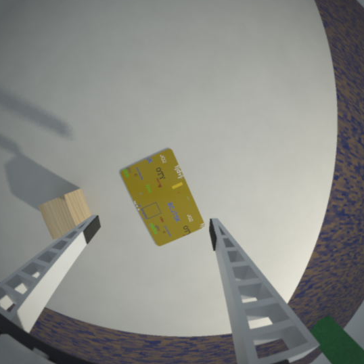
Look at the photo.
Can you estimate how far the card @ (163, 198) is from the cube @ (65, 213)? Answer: approximately 3.6 in
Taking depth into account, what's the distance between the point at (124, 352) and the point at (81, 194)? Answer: approximately 80.0 in
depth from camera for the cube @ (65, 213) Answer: approximately 5.0 in
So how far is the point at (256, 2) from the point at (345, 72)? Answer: approximately 74.9 in
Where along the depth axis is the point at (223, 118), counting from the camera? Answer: approximately 6.4 in
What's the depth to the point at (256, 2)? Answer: approximately 5.6 in
